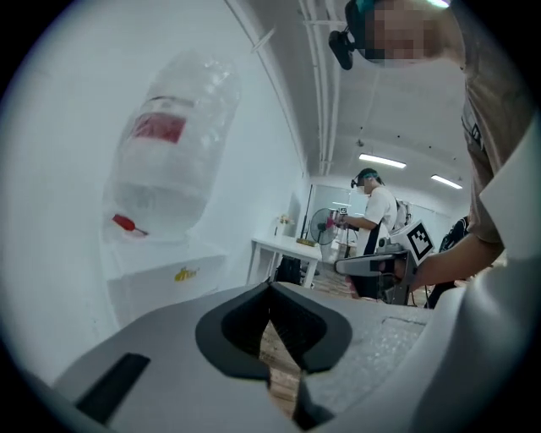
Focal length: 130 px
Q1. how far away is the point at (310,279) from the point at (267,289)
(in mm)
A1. 1034 mm.

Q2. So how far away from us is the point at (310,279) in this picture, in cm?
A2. 96.1 cm.

